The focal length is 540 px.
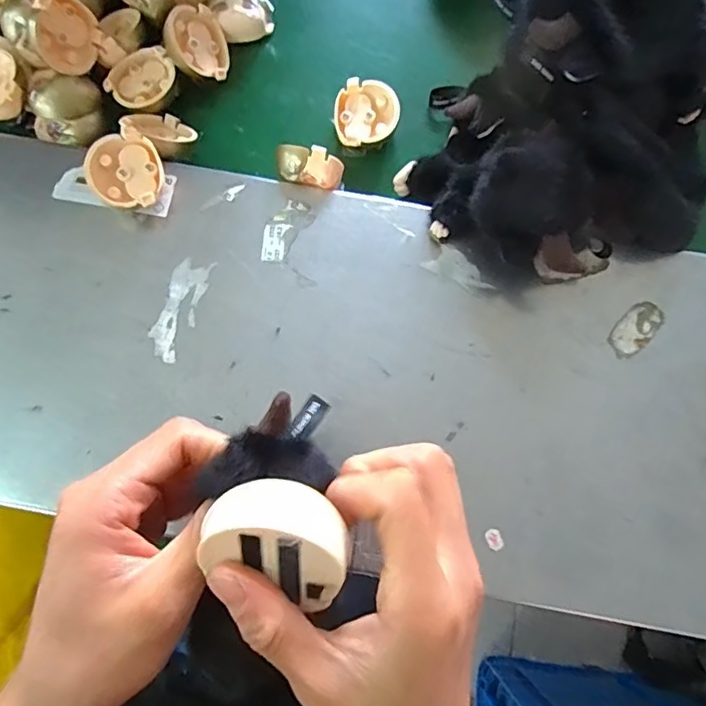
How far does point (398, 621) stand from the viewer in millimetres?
192

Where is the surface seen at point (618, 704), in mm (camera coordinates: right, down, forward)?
(396, 524, 806)

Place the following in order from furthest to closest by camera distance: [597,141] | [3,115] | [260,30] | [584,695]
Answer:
1. [584,695]
2. [260,30]
3. [3,115]
4. [597,141]

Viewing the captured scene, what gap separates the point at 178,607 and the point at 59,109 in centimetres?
34.7

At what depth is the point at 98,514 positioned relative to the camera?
21.1cm

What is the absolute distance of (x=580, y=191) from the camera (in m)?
0.309

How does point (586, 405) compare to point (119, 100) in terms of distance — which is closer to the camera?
point (586, 405)

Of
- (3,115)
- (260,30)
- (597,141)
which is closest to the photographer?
(597,141)

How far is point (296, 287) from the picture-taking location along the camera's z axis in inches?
14.08

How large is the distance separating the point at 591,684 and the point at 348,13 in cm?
98.8

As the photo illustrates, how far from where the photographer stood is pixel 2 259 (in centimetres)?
35.5

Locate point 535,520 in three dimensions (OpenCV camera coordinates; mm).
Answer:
(110, 101, 327)

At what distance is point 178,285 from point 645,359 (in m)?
0.306

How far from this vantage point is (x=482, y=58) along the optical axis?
422mm

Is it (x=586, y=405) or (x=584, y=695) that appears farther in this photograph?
(x=584, y=695)

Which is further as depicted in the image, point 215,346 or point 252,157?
point 252,157

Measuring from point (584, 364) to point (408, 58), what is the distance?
277 millimetres

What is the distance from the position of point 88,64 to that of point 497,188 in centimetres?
30.3

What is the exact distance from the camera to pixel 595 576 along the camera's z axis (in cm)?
31.9

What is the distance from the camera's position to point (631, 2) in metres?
0.297

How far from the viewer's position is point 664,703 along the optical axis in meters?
0.837

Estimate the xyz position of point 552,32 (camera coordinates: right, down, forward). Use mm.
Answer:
(114, -183, 309)

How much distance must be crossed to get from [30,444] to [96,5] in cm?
32.2
